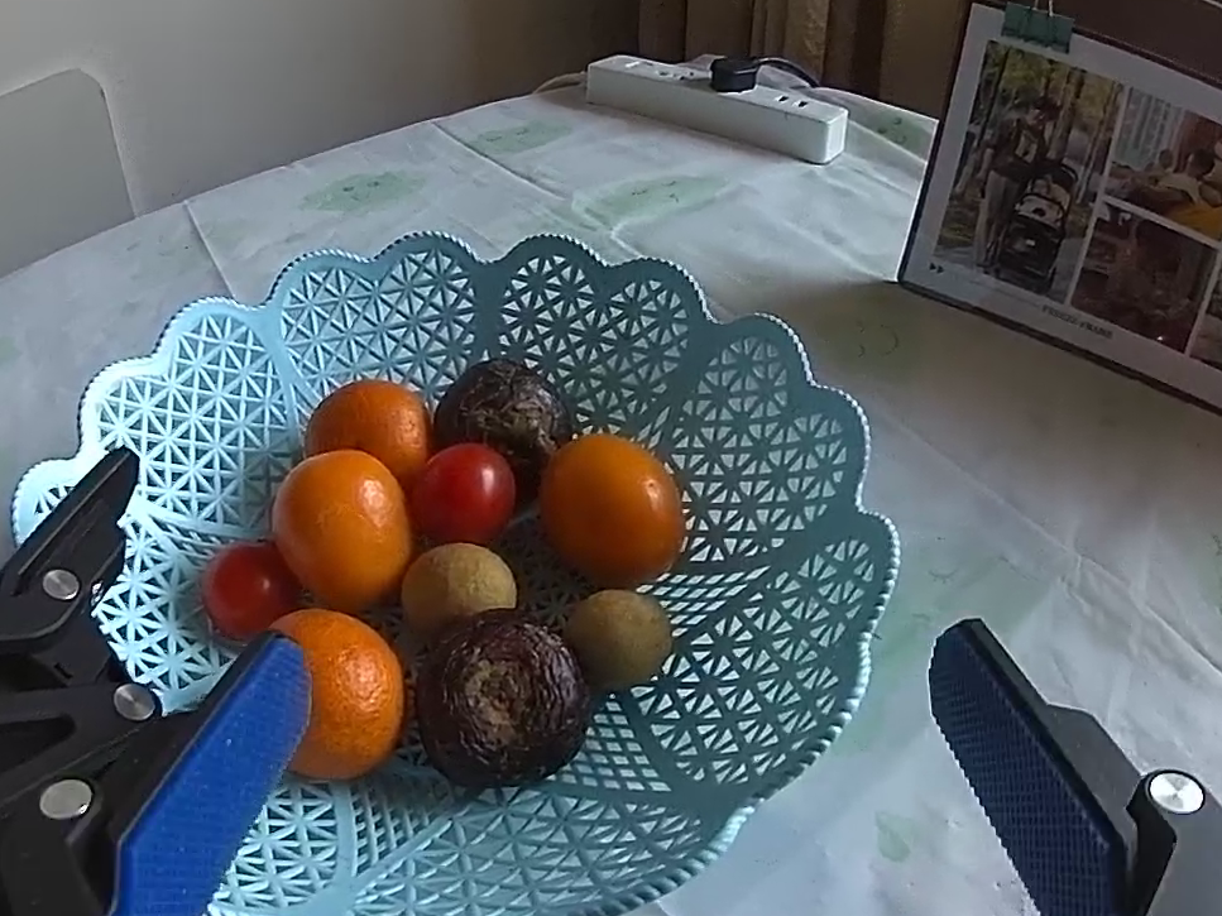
Hooking the turquoise lattice basket near (398, 868) and towing it rightward across the picture would take it which way, away from the centre or toward the centre?
toward the centre
Imagine wiping the image blank with a sideways stroke beginning at the right border. Does the turquoise lattice basket near (398, 868) vanish ahead of the centre point?
no
